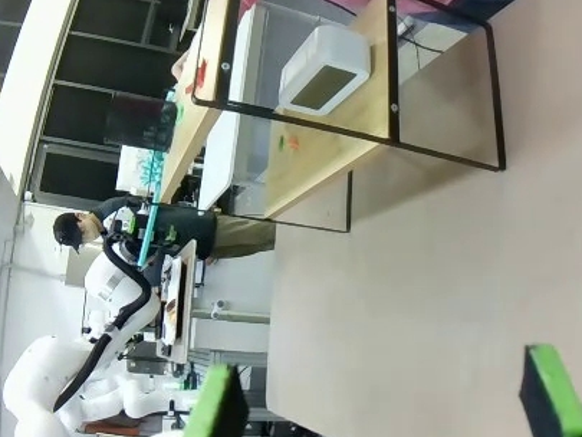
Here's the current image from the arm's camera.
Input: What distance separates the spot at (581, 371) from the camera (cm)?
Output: 40.6cm
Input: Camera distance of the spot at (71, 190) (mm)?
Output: 4680mm
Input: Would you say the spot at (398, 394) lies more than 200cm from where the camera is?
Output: nope
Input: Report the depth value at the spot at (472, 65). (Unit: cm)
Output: 63.4cm
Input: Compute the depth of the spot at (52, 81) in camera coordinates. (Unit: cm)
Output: 462.9cm
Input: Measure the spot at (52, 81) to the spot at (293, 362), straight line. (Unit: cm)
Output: 456.9cm
